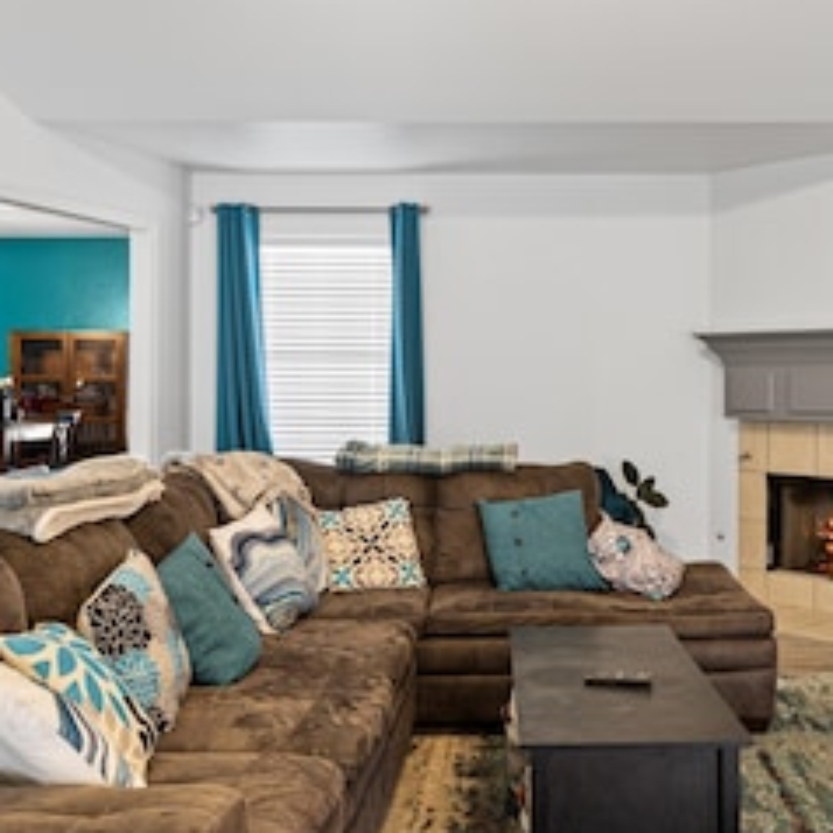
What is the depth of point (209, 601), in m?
2.881
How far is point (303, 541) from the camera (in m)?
3.845
